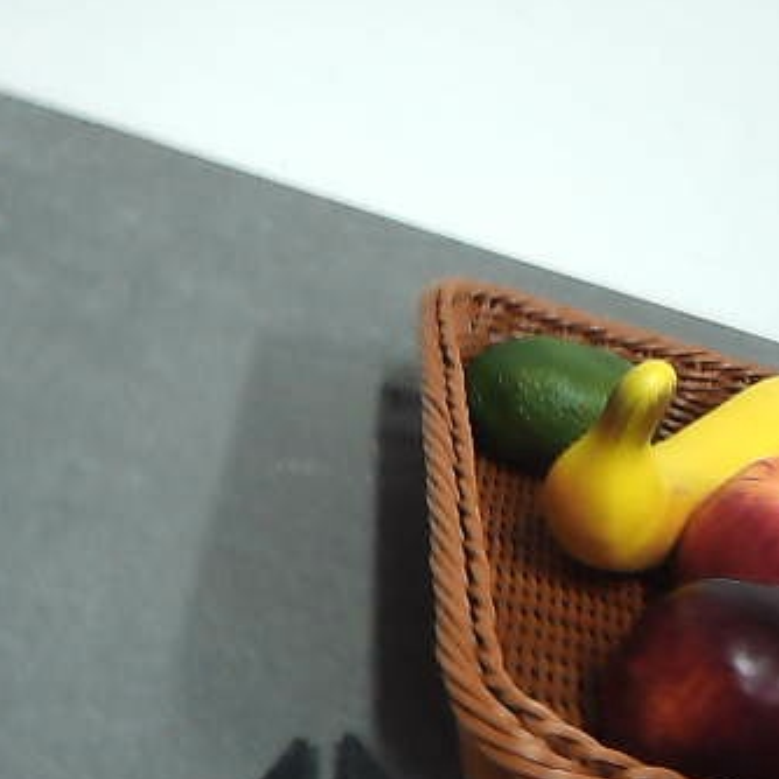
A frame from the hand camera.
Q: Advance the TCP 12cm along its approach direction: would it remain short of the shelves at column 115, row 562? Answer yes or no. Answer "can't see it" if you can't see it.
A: can't see it
Q: Locate a green avocado and estimate the distance from the camera (centimetres). Answer "can't see it" if you can't see it.
A: column 546, row 397, 41.3cm
